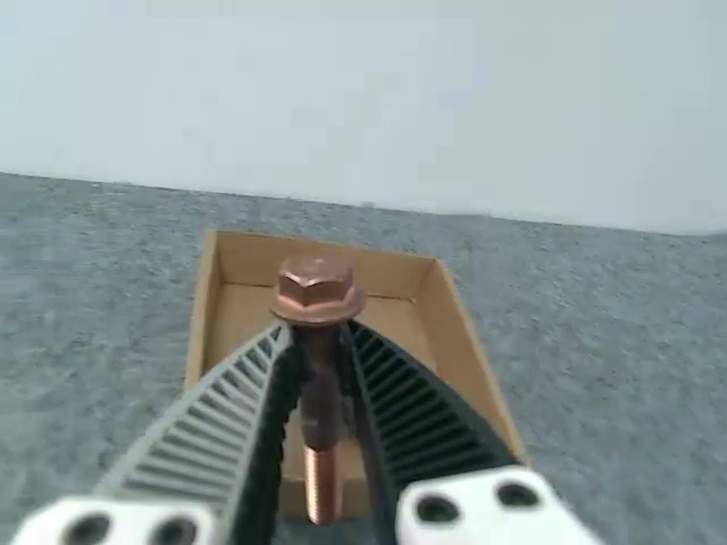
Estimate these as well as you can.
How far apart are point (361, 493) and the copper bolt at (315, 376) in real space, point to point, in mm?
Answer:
117 millimetres.
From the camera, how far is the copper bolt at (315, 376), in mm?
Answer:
116 millimetres.
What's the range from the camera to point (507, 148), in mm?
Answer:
451 millimetres.
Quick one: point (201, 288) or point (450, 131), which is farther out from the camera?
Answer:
Point (450, 131).
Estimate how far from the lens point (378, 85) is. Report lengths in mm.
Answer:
379 millimetres.
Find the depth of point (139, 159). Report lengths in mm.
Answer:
363 millimetres.
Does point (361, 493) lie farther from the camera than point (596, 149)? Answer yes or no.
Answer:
No.
